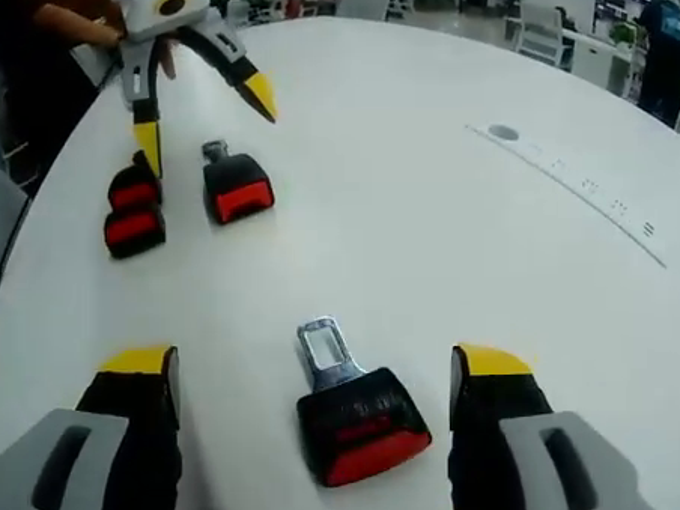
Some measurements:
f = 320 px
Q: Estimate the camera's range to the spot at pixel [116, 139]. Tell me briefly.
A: About 40.0 cm from the camera.
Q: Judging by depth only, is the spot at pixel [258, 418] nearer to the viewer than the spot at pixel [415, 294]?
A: yes
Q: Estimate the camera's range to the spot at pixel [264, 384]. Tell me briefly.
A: About 15.6 cm from the camera.
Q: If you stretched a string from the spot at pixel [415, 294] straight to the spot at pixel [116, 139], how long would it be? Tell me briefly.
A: ~50.4 cm
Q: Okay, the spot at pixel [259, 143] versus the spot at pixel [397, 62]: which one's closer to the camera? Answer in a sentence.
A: Pretty sure it's the spot at pixel [259, 143].
